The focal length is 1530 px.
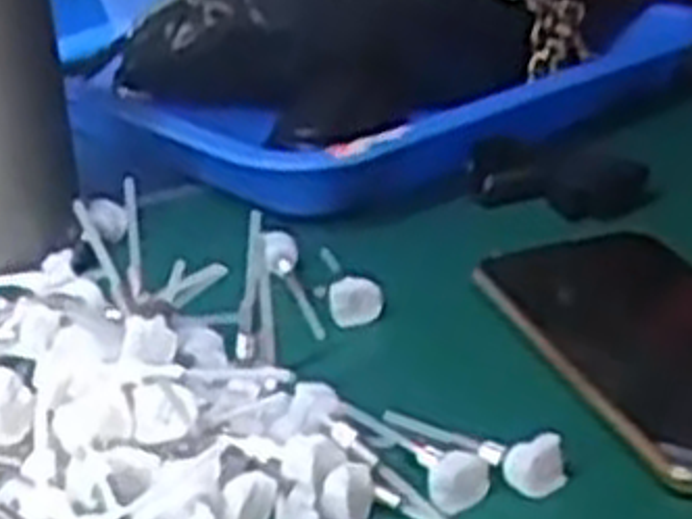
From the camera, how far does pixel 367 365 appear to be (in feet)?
1.869

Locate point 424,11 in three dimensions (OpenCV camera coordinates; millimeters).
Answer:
(36, -113, 701)

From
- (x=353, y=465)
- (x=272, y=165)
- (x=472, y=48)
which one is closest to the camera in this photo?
(x=353, y=465)

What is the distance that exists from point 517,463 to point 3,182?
260 millimetres

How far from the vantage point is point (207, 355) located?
519 mm

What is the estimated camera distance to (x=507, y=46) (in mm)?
708

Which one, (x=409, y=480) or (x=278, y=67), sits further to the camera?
(x=278, y=67)

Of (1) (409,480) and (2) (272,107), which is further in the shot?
(2) (272,107)

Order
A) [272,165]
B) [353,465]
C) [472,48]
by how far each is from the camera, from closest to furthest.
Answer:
[353,465]
[272,165]
[472,48]

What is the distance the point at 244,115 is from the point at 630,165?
19.1 centimetres

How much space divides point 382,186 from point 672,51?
0.172m

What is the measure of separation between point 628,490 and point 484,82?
30.0 cm

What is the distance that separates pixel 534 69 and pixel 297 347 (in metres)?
0.212

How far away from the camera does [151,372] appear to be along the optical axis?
17.95 inches

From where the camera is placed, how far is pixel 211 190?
0.680 meters

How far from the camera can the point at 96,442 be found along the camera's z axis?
0.429m

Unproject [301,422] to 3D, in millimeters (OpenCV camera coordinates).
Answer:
(-14, 51, 478)

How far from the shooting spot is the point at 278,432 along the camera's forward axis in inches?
18.82

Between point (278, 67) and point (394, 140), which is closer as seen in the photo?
point (394, 140)

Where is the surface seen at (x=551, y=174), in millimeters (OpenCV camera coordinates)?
(87, -36, 655)

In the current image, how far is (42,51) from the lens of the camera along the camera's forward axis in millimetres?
604

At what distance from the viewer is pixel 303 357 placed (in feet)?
1.828

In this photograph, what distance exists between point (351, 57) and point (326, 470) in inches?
11.94
